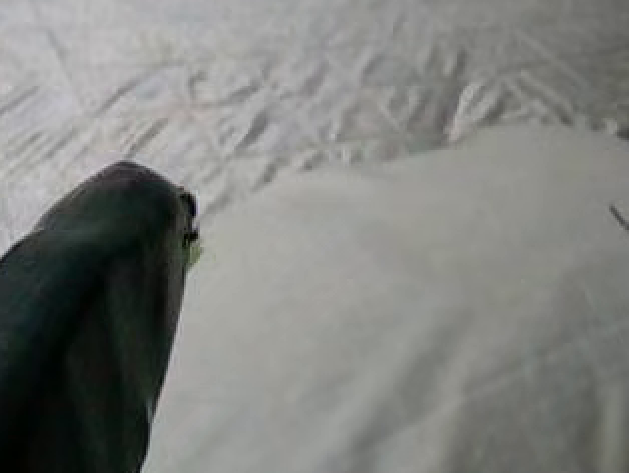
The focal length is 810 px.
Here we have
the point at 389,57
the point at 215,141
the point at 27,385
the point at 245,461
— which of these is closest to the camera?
the point at 27,385

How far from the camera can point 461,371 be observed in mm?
374

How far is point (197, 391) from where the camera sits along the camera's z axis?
36.5 centimetres

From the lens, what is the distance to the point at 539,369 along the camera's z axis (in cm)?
38.0

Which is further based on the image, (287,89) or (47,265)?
(287,89)

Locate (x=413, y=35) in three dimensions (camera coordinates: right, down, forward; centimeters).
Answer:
(12.4, -25.1, 100.0)

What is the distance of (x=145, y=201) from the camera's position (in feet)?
0.30

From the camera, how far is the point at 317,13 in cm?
102.3

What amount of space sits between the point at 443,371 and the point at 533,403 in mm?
43

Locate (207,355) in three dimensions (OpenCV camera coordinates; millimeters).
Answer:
(-47, 53, 378)

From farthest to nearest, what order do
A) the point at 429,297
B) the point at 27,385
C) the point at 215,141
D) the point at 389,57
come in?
the point at 389,57 > the point at 215,141 > the point at 429,297 > the point at 27,385

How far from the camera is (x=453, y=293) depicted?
1.329 ft

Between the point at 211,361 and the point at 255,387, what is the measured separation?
25mm

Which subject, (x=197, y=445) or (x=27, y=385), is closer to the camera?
(x=27, y=385)

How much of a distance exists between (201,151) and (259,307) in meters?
0.40

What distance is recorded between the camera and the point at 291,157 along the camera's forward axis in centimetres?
77.8

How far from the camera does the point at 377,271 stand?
41.6cm

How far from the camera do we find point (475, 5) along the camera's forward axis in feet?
3.57

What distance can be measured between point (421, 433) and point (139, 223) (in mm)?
286

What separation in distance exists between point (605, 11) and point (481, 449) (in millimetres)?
928

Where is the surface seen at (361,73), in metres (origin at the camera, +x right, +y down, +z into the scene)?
(0.054, -0.185, 0.916)

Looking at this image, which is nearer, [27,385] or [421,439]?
[27,385]

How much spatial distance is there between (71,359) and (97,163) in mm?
699
